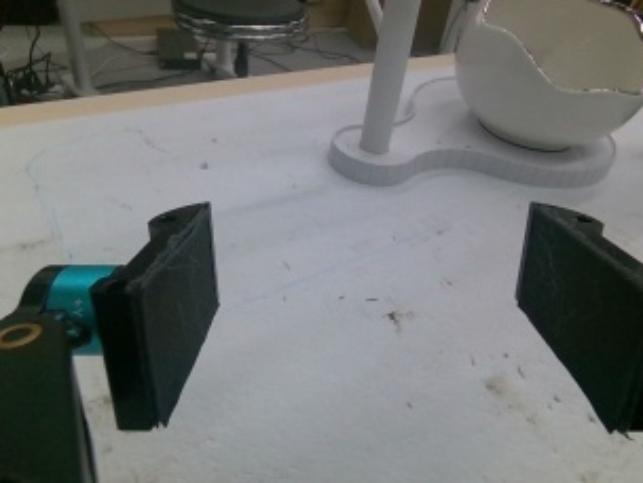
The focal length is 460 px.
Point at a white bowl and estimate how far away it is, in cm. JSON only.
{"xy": [559, 62], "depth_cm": 36.6}
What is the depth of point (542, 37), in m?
0.360
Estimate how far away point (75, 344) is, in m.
0.074
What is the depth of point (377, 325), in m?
0.209
